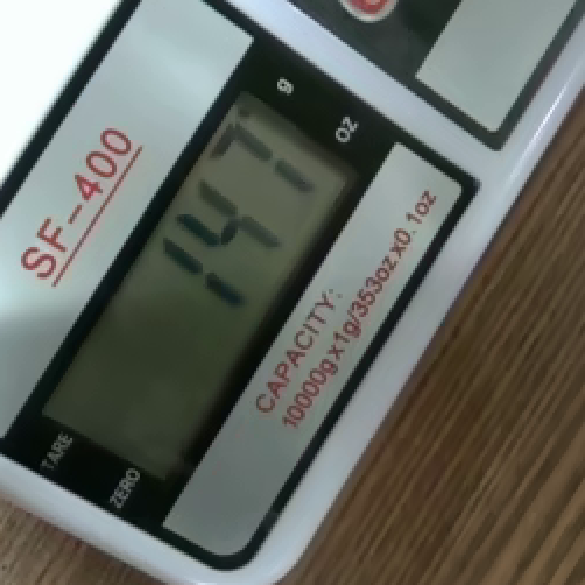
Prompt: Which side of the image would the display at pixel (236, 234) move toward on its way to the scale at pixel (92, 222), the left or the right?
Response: Left

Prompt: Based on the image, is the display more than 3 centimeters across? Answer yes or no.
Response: No

